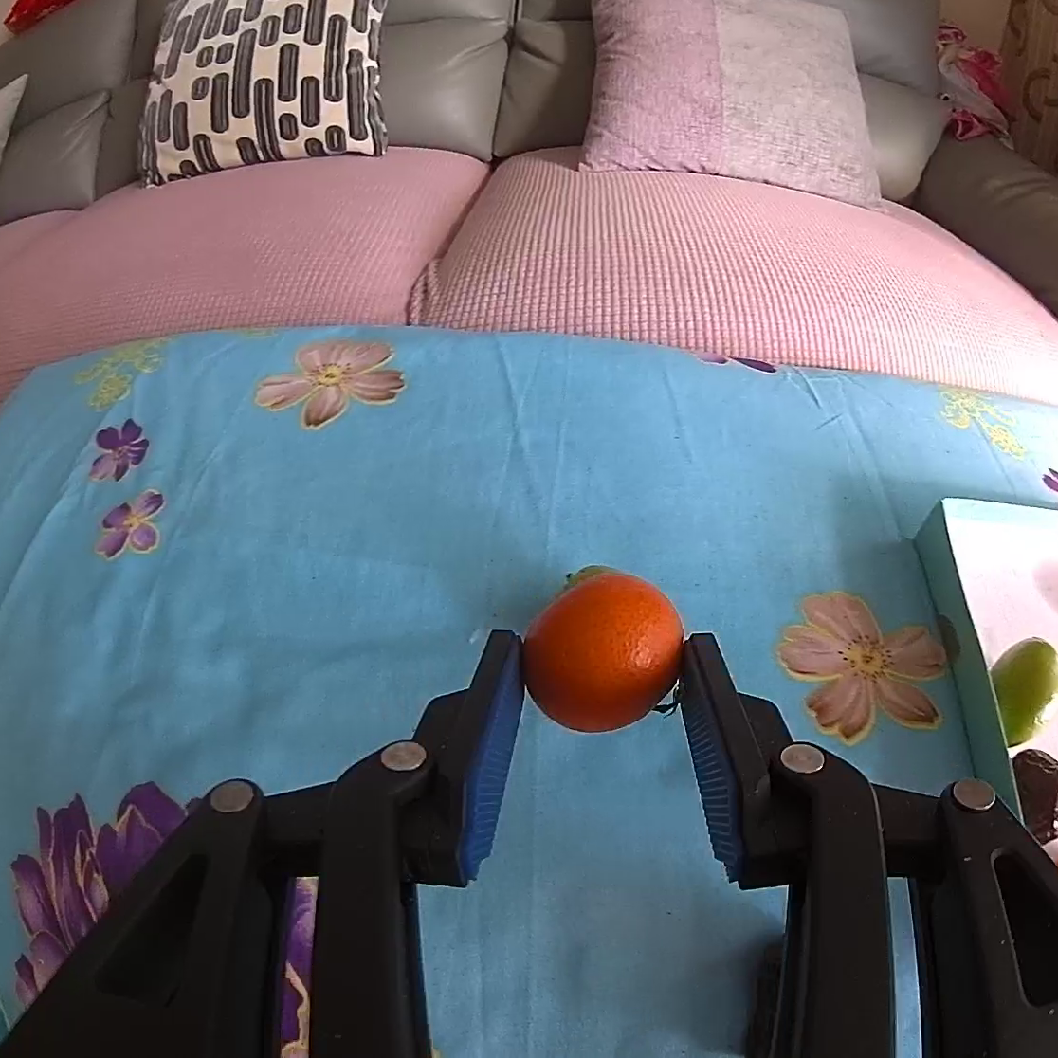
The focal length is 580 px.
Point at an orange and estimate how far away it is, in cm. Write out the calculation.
Position in the image: (603, 648)
Opposite edges: (549, 716), (657, 589)
Size in pixels = √((657 - 549)² + (716 - 589)²) = 167 px
Actual size ≈ 3.4 cm
Depth = focal length · actual size / size in pixels = 580 · 3.4 / 167 = 11.8 cm
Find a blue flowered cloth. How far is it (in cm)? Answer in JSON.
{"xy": [203, 559], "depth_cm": 21.9}
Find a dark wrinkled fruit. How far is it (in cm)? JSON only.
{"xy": [1046, 790], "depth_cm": 15.2}
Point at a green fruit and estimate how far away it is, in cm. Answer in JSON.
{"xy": [1030, 679], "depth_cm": 18.2}
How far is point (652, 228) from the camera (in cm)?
49.8
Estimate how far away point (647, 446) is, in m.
0.30
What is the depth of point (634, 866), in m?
0.16
